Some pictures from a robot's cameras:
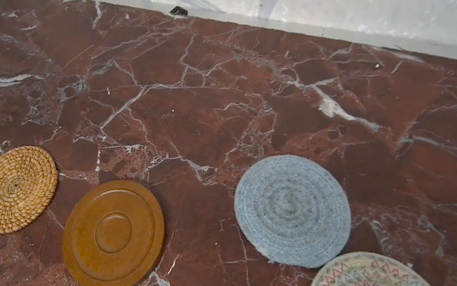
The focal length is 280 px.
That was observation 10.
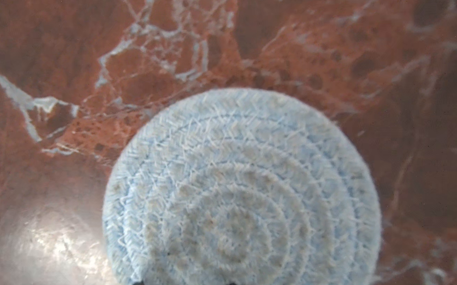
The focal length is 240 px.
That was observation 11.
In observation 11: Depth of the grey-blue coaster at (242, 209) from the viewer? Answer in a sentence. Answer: The camera sees the grey-blue coaster at (242, 209) at a depth of 3.6 in.
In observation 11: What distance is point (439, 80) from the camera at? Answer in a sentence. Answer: The estimated depth of point (439, 80) from the camera is 4.0 in.
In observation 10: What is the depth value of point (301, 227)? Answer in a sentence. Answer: Point (301, 227) is at a depth of 11.1 in.
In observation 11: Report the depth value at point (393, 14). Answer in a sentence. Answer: The photo places point (393, 14) at a depth of 3.8 in.
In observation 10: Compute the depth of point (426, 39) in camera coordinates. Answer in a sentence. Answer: Point (426, 39) has a depth from the camera of 16.7 in.
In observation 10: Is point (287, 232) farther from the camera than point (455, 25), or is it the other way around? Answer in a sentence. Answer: Of point (287, 232) and point (455, 25), the one farther from the camera is point (455, 25).
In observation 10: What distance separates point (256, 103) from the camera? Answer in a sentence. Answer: Point (256, 103) is at a depth of 14.2 in.
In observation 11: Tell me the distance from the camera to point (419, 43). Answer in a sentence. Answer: Point (419, 43) lies at roughly 3.9 in from the camera.
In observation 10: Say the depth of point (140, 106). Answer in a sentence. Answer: The distance between the lens and point (140, 106) is 14.3 in.
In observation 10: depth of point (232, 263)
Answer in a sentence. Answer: The camera's distance to point (232, 263) comes out to 10.6 in.
